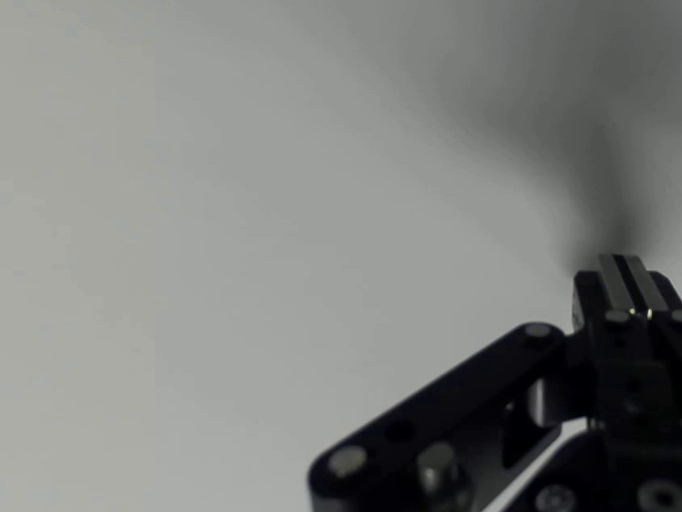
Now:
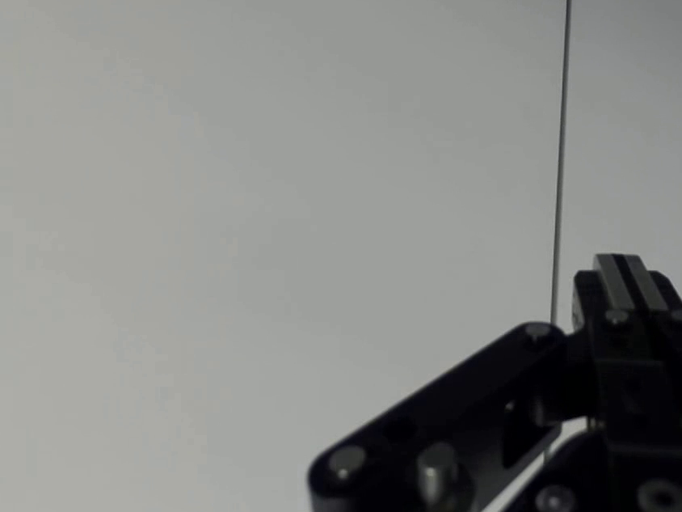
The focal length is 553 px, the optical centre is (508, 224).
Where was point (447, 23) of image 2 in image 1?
out of view
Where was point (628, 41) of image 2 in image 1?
out of view
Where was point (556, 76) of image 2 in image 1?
out of view
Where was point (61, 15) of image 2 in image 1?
out of view
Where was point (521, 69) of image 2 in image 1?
out of view
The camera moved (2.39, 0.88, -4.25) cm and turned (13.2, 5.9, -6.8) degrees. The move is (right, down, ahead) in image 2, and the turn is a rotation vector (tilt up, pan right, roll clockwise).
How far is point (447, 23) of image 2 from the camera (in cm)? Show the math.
Same point in image 1: out of view, so can't triangulate
Estimated depth ≈ 42.4 cm
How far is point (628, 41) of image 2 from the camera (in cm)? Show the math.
Same point in image 1: out of view, so can't triangulate
Estimated depth ≈ 50.8 cm
